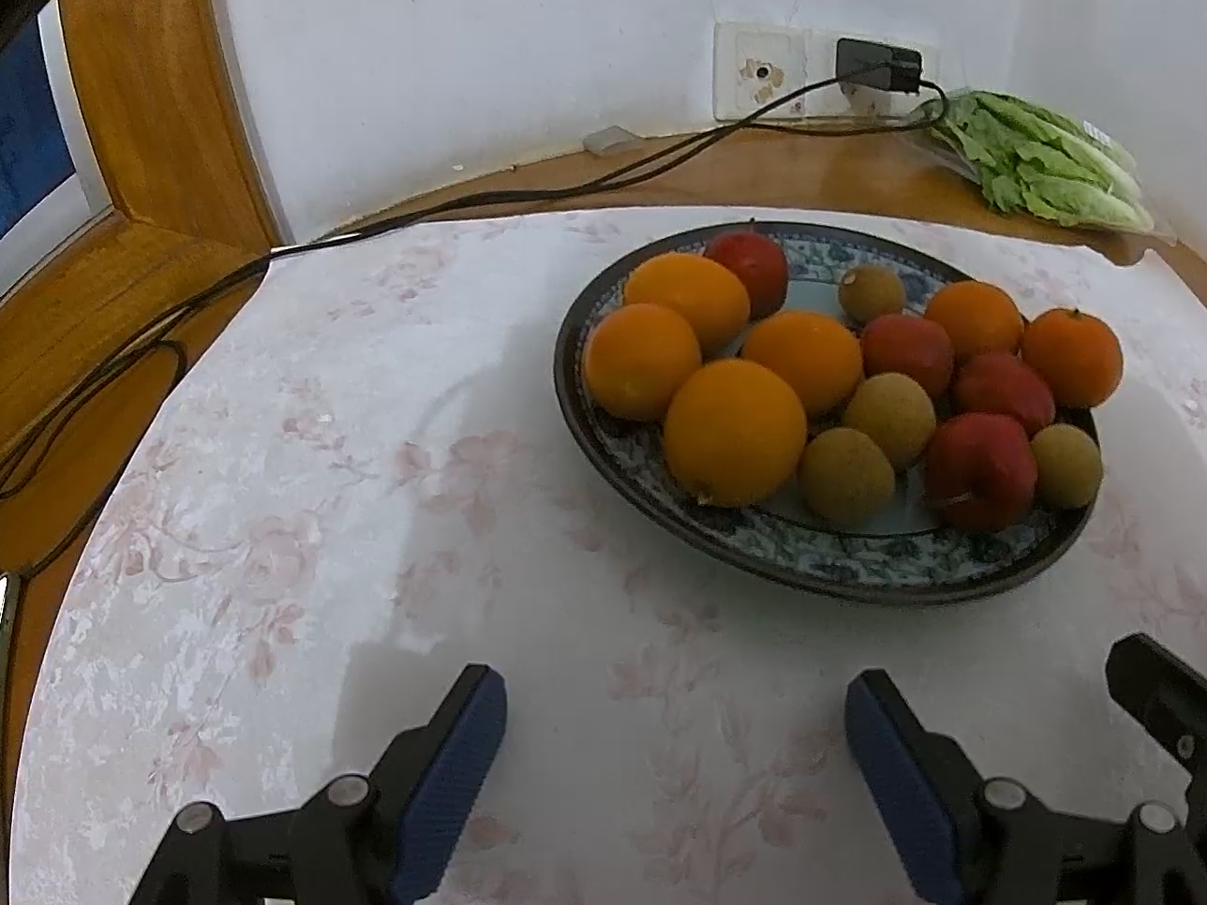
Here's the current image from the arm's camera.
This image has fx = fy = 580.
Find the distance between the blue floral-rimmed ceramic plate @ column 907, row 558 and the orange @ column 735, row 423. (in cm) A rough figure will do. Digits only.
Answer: 5
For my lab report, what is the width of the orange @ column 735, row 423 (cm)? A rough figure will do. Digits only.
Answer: 3
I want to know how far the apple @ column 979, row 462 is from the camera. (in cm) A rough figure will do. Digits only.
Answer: 12
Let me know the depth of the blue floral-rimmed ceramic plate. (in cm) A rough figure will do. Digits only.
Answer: 13
